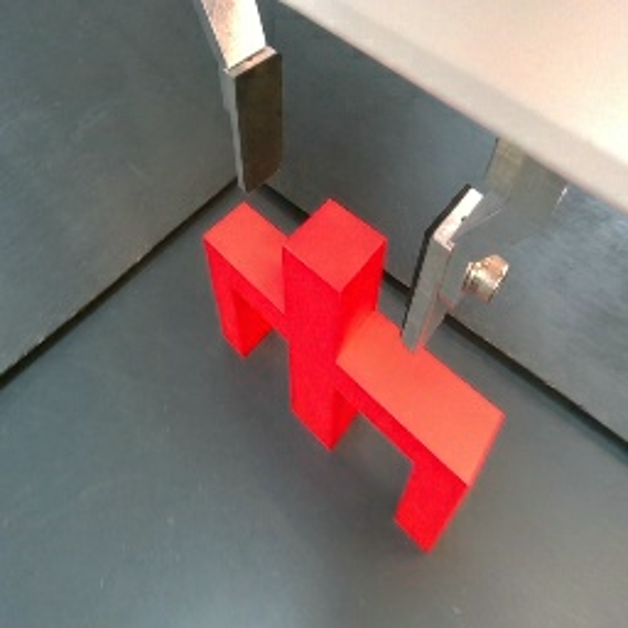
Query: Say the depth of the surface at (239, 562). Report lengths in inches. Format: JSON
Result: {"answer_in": 7.5}
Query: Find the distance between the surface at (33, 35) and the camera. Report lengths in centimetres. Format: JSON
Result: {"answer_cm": 25.0}
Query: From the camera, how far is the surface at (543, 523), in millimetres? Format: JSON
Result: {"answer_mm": 199}
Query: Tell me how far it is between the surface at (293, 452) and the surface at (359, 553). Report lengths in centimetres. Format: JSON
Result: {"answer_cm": 5.3}
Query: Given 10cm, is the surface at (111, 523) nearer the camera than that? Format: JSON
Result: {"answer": false}
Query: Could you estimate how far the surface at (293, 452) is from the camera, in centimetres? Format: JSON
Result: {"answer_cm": 21.9}
